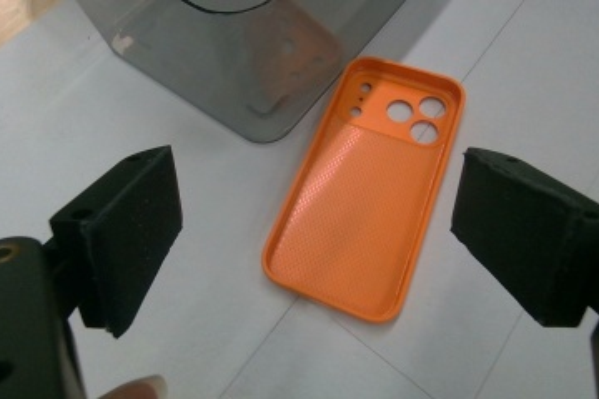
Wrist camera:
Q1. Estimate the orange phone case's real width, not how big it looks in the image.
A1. 7.6 centimetres.

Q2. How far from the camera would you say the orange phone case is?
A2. 19.7 centimetres.

